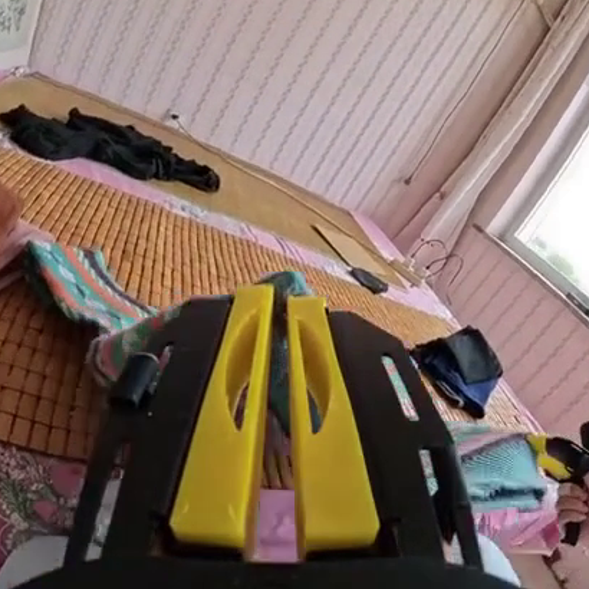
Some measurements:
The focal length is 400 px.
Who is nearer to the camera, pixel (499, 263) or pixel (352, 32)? Pixel (352, 32)
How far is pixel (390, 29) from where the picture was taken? 232 centimeters
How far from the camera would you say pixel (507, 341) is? 246 centimeters
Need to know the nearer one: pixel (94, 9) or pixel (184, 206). Pixel (184, 206)
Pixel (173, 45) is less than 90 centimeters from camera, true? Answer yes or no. No
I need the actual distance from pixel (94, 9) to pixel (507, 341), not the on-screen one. 330 centimeters
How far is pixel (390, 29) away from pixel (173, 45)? 142 centimeters
